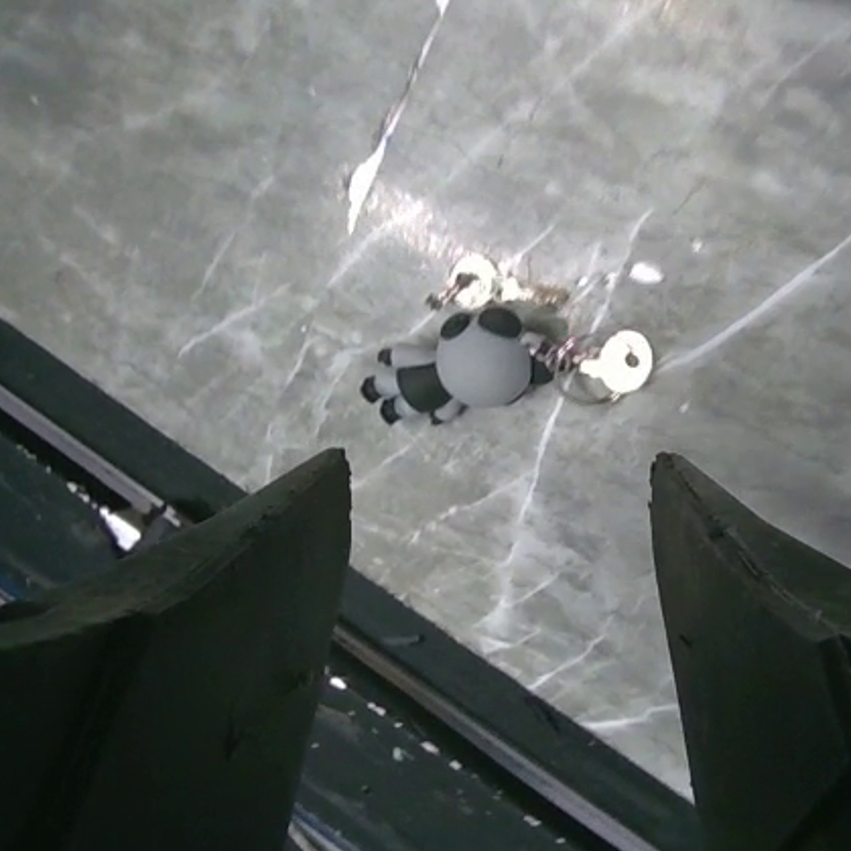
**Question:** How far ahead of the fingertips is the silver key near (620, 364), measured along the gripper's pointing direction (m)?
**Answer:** 0.062 m

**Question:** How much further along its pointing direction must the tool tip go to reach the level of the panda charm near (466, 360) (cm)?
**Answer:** 5.8 cm

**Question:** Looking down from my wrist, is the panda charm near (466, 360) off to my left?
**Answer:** Yep

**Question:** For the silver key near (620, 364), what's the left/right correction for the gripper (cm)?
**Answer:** Right by 3.0 cm

